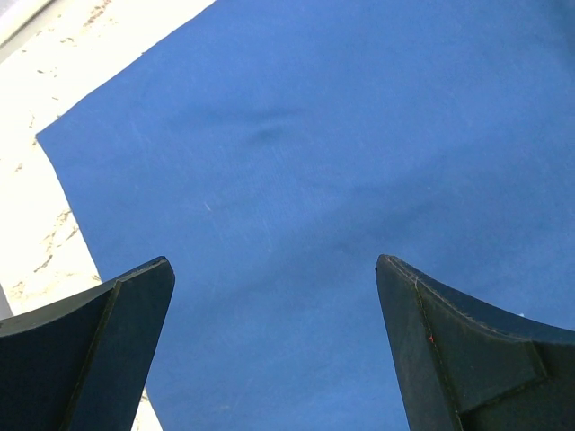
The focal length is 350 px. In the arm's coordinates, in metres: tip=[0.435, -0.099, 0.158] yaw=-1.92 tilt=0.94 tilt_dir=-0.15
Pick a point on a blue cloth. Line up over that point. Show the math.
Blue cloth: at (288, 143)
Going straight down, the gripper lands at: (324, 249)
Gap right in the image: about -0.028 m
Gap up in the image: about 0.086 m
Image right, in the arm's axes = (cos(yaw), sin(yaw)) = (cos(-1.92), sin(-1.92)) = (-0.342, -0.940)
Image up, in the arm's axes = (-sin(yaw), cos(yaw)) = (0.940, -0.342)
Move = gap right * image right + gap up * image up = -0.028 * (-0.342, -0.940) + 0.086 * (0.940, -0.342) = (0.090, -0.003) m
Goal = tip + move = (0.435, -0.099) + (0.090, -0.003) = (0.525, -0.102) m
Length of the move = sqrt(0.090^2 + (-0.003)^2) = 0.090 m
Lined up to begin with (within 0.02 m)? 0.090 >= 0.02, so no
